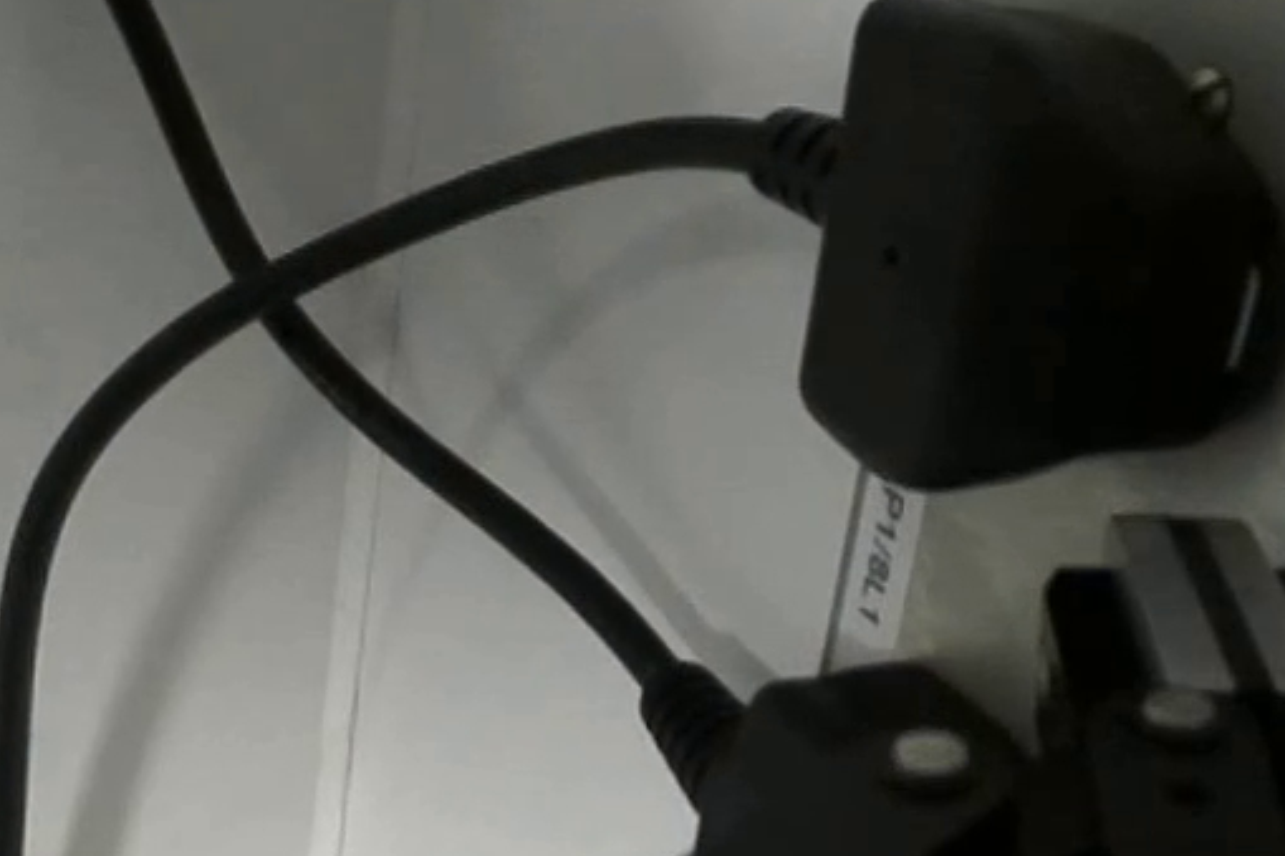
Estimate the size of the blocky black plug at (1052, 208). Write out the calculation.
Actual size ≈ 4.5 cm
Endpoints: (1016, 474), (1078, 21)
Size in the image = √((1078 − 1016)² + (474 − 21)²) = 457 px
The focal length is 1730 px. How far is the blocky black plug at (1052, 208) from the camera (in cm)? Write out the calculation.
Depth = focal length × actual size ÷ size in the image = 1730 × 4.5 ÷ 457 = 17.0 cm
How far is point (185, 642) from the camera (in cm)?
35.8
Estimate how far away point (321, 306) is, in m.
0.343
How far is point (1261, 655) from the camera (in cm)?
13.8
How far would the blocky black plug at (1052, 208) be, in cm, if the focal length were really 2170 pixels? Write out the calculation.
Depth = focal length × actual size ÷ size in the image = 2170 × 4.5 ÷ 457 = 21.4 cm
